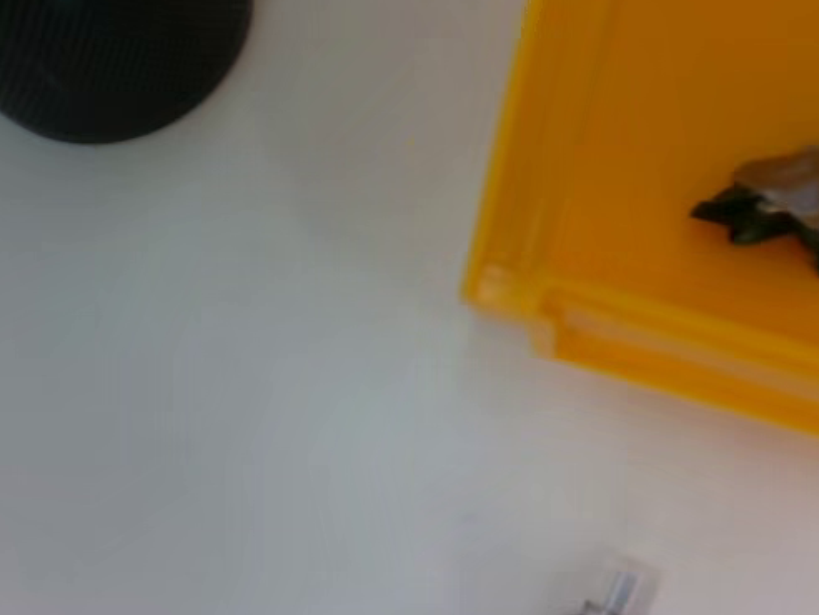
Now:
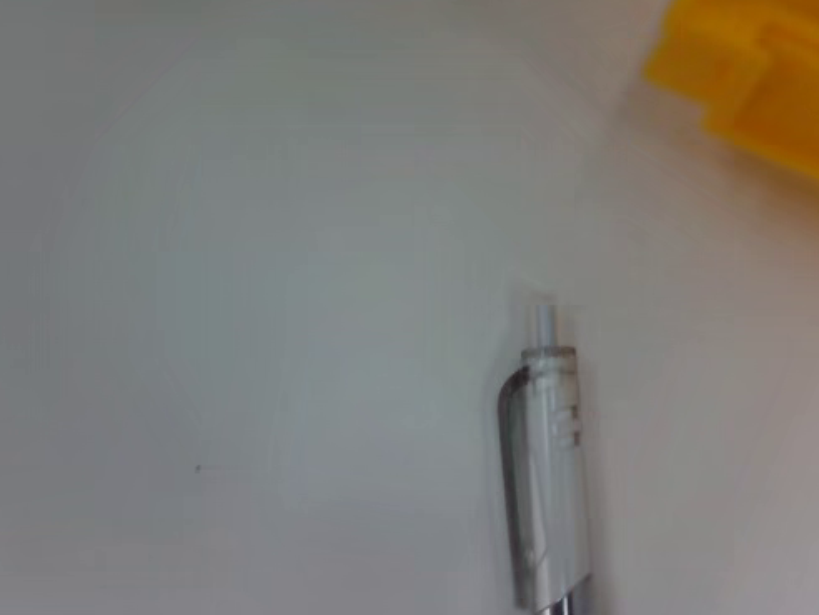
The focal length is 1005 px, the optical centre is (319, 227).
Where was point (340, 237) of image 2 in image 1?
[240, 482]
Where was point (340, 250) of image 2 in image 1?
[241, 495]
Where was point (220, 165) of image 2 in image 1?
[122, 428]
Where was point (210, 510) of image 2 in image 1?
out of view
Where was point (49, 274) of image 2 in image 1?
out of view
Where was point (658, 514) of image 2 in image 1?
out of view
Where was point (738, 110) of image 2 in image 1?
[552, 350]
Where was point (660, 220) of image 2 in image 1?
[530, 421]
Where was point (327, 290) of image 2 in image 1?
[233, 537]
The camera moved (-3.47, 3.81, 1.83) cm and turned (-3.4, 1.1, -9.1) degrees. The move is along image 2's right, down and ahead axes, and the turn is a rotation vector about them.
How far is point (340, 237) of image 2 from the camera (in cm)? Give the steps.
In image 1: (240, 482)
Lens distortion: small
With the camera's turn undone = (240, 482) rotated by (3.4, -1.1, 9.1) degrees = (188, 403)
Disparity in y = 403 − 237 = 166 px
Pixels from centre = 403 − 227 = 176 px
Depth = (focal length × move down − pixels from centre × move ahead) ÷ disparity = (1005 × 3.81 − 176 × 1.83) ÷ 166 = (3829.05 − 322.08) ÷ 166 = 3506.97 ÷ 166 = 21.1 cm
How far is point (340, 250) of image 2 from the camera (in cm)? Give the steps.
In image 1: (241, 495)
Lens distortion: small
With the camera's turn undone = (241, 495) rotated by (3.4, -1.1, 9.1) degrees = (187, 416)
Disparity in y = 416 − 250 = 166 px
Pixels from centre = 416 − 227 = 189 px
Depth = (focal length × move down − pixels from centre × move ahead) ÷ disparity = (1005 × 3.81 − 189 × 1.83) ÷ 166 = (3829.05 − 345.87) ÷ 166 = 3483.18 ÷ 166 = 21.0 cm
